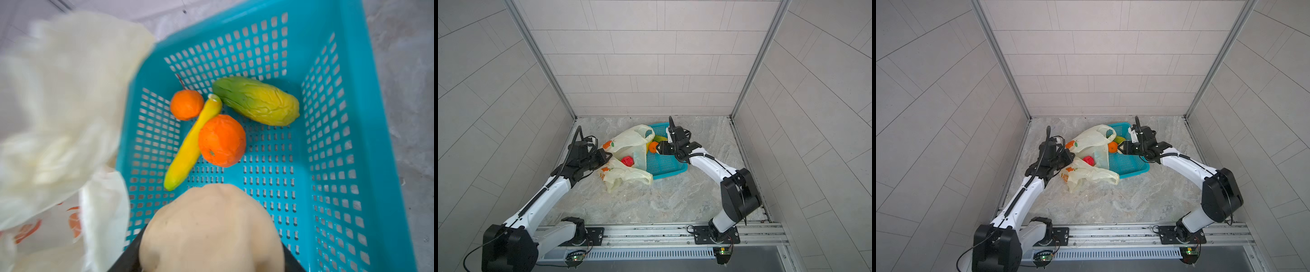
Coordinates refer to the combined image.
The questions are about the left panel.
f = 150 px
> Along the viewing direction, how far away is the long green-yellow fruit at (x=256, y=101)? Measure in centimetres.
20.1
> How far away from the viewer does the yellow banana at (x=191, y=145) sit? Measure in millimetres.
250
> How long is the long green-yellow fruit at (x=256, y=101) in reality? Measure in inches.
5.2
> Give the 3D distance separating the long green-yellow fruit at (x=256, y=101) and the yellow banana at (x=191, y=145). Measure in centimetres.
11.8
